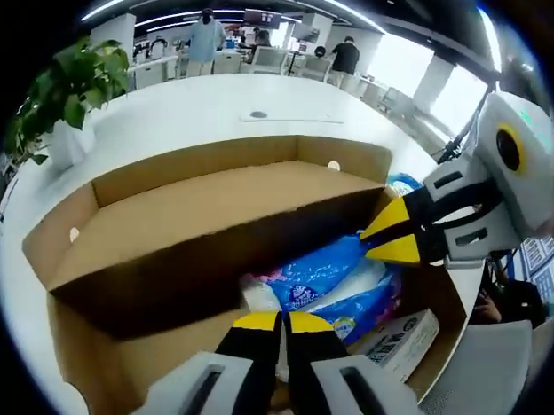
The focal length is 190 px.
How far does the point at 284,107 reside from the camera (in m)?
0.461

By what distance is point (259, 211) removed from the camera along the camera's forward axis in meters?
0.110

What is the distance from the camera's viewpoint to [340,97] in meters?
0.733

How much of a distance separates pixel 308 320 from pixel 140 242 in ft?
0.339

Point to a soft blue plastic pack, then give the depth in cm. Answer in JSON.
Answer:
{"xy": [324, 276], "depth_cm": 12.7}

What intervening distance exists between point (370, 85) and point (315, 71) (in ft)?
5.957

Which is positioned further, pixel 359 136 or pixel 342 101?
pixel 342 101

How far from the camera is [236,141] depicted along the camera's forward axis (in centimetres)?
22.4

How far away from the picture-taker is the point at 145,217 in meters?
0.116

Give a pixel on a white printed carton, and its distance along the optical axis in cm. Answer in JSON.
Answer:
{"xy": [404, 333], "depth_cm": 9.9}

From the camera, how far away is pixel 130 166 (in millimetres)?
166

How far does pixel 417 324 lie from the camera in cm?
9.5

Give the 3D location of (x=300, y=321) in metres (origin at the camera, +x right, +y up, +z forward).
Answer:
(0.012, -0.059, 0.084)

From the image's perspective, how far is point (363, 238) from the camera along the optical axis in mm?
139

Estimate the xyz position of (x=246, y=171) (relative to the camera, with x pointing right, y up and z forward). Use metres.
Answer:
(-0.036, 0.042, 0.215)

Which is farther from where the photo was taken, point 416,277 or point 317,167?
point 317,167

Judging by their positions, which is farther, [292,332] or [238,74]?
[238,74]

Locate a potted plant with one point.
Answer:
(62,91)

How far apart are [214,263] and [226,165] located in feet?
0.494

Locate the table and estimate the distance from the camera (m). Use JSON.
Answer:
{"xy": [213, 109], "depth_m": 0.395}

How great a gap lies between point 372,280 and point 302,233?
0.070 metres

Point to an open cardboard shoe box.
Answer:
(97, 343)
